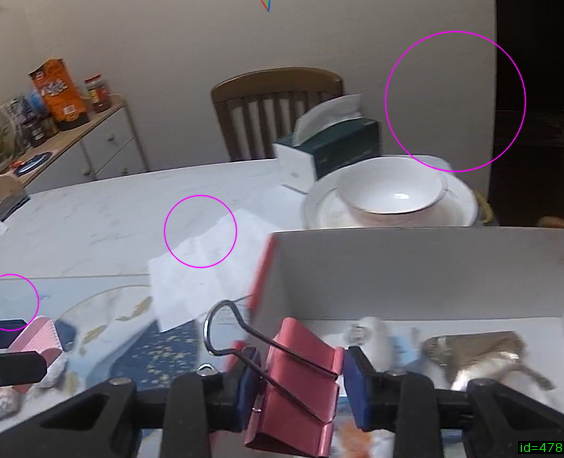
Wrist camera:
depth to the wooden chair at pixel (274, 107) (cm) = 130
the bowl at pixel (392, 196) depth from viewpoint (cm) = 43
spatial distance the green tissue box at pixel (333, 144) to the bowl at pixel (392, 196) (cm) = 15
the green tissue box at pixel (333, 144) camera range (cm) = 55
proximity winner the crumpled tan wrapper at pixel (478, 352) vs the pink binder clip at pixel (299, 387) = pink binder clip
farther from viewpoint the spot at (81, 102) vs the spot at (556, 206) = spot at (556, 206)
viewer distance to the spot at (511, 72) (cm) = 238
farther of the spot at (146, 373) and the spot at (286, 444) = spot at (146, 373)
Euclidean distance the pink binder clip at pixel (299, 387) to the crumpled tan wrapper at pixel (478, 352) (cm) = 20
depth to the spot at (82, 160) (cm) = 113
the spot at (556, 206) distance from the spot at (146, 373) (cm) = 198
